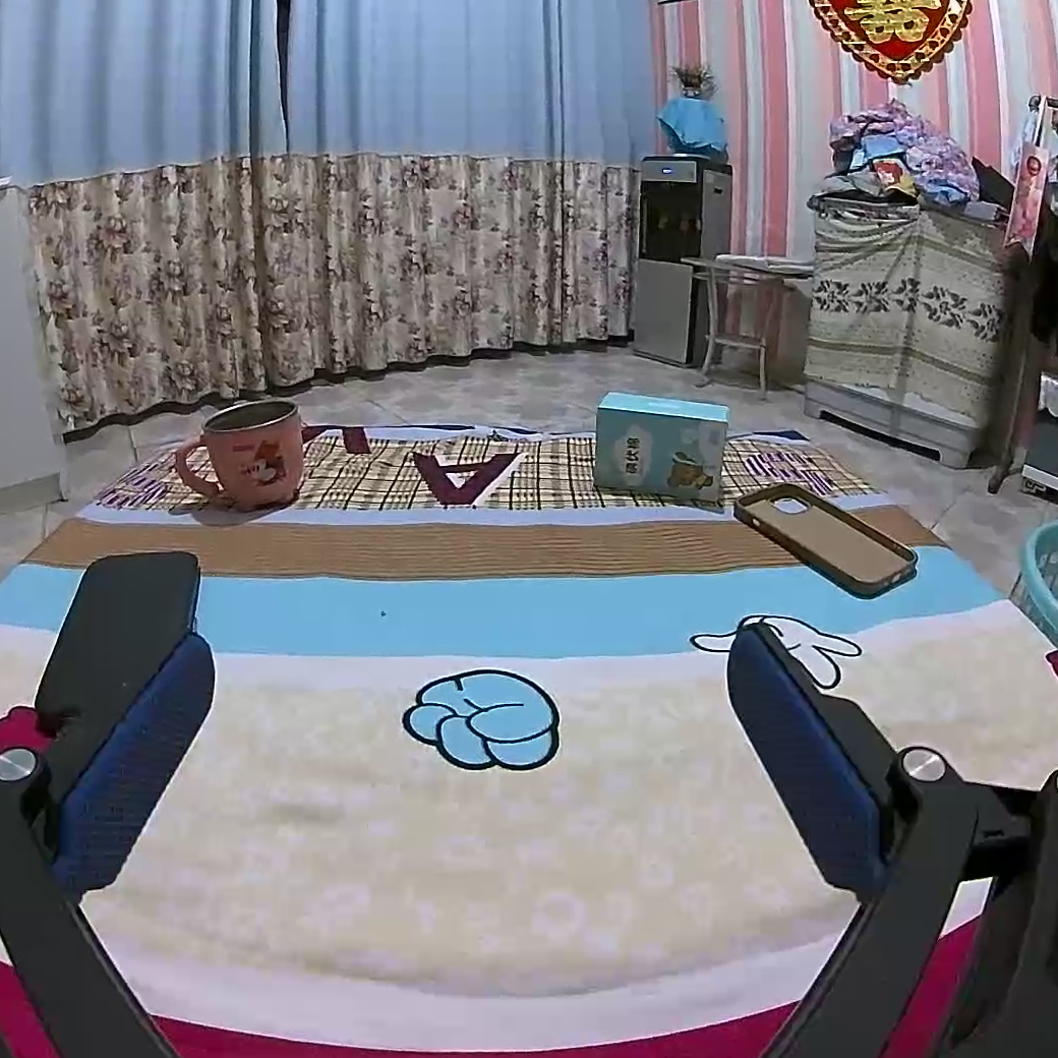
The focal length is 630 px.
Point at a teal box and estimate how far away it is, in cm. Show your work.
Location: (656, 447)
Opposite edges: (597, 438), (723, 454)
Size in pixels = √((723 - 597)² + (454 - 438)²) = 127 px
Actual size ≈ 10.5 cm
Distance from the camera = focal length × actual size / size in pixels = 630 × 10.5 / 127 = 52.1 cm
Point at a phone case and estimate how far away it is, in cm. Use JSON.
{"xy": [820, 533], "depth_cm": 42.1}
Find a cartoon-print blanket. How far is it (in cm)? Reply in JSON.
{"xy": [469, 855], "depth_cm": 20.3}
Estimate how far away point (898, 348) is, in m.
1.810
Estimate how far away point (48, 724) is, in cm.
23.6
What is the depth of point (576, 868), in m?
0.194
